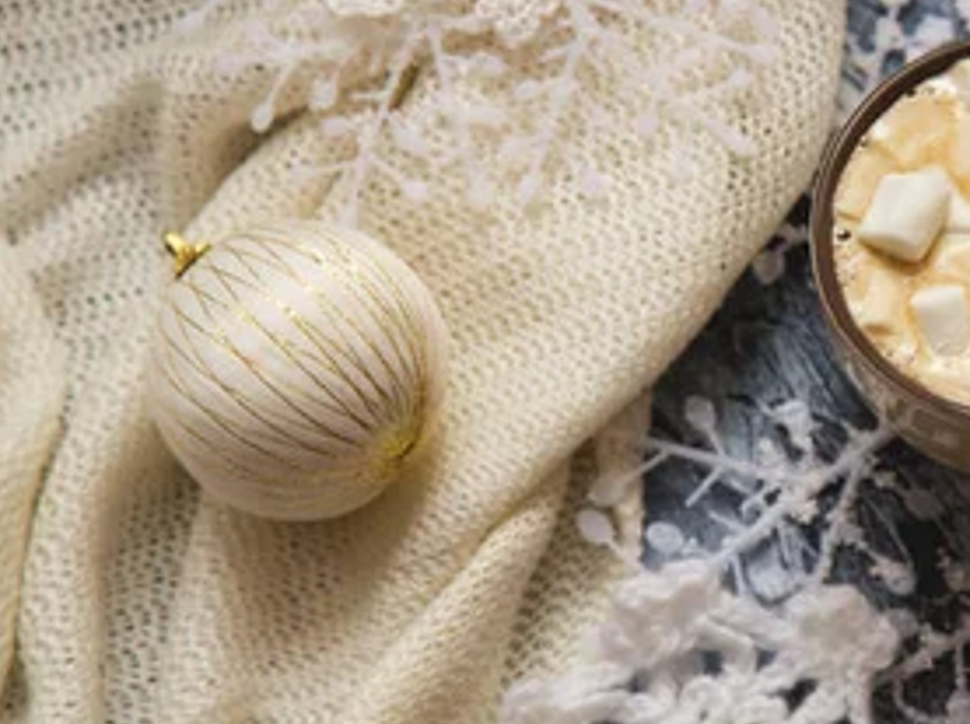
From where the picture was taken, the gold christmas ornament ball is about 0.64 metres away.
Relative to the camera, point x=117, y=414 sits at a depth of 0.68 metres.
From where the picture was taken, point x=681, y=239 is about 0.69 metres away.
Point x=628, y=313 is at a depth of 0.68 metres.
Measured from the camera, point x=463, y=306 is 0.69 metres away.
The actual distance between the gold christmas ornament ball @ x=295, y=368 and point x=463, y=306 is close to 0.06 metres.
